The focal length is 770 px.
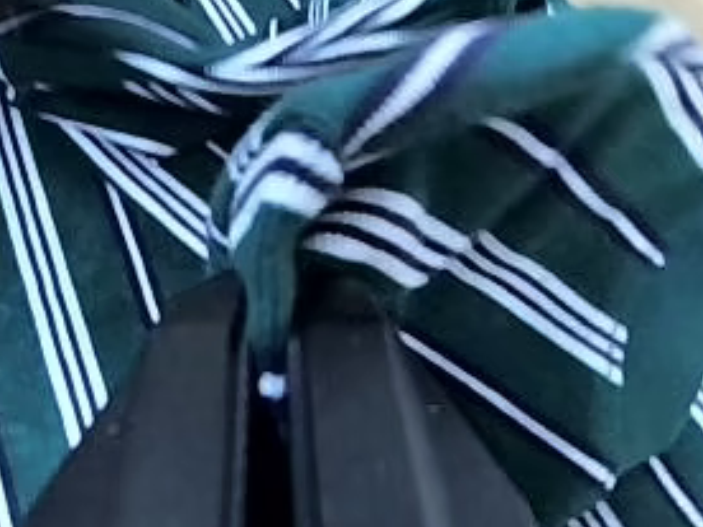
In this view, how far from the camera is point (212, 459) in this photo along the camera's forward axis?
6.5 centimetres

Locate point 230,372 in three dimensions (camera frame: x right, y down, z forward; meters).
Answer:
(-0.011, 0.010, 0.072)

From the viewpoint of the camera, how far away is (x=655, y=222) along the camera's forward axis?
0.397ft

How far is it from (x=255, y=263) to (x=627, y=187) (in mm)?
62

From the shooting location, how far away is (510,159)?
10.9cm

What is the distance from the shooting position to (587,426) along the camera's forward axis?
0.12m

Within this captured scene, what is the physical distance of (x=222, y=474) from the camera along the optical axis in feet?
0.21

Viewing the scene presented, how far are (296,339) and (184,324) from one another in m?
0.01

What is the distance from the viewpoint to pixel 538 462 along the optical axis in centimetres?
11.8

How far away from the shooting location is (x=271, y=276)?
0.273 ft

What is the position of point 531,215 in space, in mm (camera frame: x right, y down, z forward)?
(26, -7, 115)

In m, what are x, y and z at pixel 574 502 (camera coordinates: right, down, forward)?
(0.032, 0.034, 0.118)

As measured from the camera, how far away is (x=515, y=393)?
11.8cm

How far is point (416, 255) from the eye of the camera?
10.9cm
